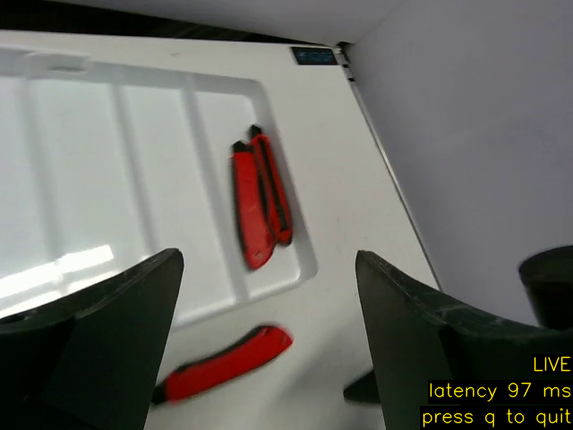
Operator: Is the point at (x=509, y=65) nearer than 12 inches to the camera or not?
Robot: no
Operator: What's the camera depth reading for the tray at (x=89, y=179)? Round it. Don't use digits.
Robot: thirteen inches
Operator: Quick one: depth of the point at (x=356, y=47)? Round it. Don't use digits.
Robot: twenty-six inches
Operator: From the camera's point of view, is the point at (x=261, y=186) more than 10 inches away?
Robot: yes
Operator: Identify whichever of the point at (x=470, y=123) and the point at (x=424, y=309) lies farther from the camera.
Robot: the point at (x=470, y=123)
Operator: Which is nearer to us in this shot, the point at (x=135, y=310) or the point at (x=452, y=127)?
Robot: the point at (x=135, y=310)
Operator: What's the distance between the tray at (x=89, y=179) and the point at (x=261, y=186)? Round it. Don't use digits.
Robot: seven inches
